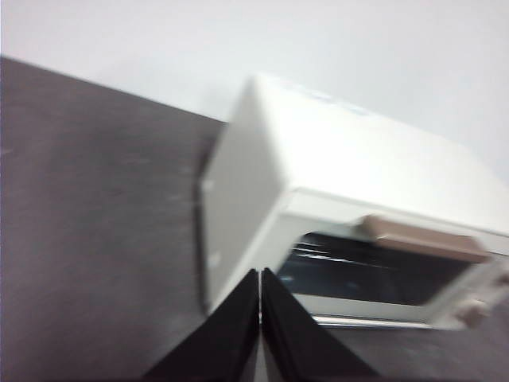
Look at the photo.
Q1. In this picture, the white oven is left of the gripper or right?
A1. Right.

